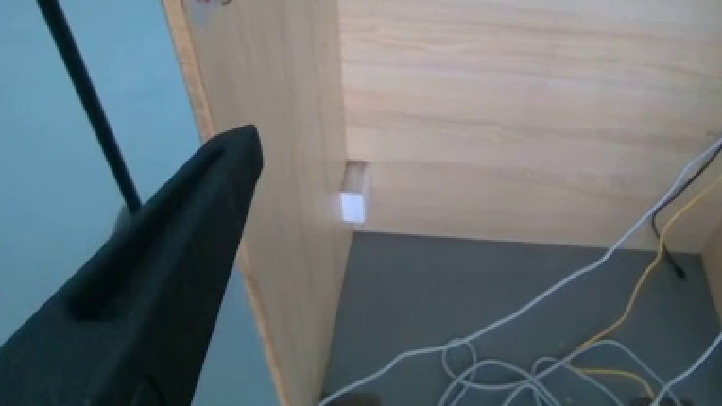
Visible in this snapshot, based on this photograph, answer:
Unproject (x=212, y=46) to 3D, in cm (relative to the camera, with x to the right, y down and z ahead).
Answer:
(-9.8, -10.6, 45.1)

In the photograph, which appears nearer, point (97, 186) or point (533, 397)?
point (533, 397)

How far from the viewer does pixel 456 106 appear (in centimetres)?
104.0

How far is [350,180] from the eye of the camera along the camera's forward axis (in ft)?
3.69

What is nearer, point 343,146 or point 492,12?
point 492,12

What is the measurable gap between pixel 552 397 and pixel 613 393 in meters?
0.11

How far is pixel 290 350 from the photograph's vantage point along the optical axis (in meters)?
0.81

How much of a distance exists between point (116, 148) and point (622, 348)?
36.32 inches

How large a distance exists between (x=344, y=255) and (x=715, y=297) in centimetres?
71.1

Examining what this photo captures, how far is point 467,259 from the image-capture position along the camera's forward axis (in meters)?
1.25

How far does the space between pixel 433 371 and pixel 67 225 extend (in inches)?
32.53

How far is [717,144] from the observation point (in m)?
1.01

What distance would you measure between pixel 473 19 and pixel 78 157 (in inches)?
40.56

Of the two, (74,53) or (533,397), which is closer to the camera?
(74,53)

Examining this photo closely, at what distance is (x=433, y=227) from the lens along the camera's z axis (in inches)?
50.12

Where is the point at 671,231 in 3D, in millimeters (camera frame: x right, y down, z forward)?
(611, 59, 1183)

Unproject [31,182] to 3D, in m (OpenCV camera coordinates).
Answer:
(-0.701, -0.047, 1.515)

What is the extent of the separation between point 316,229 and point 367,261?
14.21 inches

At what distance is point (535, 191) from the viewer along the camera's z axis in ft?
3.81

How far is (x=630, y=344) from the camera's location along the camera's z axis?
43.93 inches

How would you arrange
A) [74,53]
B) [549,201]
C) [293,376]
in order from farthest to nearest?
[549,201] > [74,53] > [293,376]

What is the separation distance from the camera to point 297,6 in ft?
2.26

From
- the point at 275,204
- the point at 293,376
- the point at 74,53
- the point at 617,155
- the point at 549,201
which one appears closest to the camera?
the point at 275,204
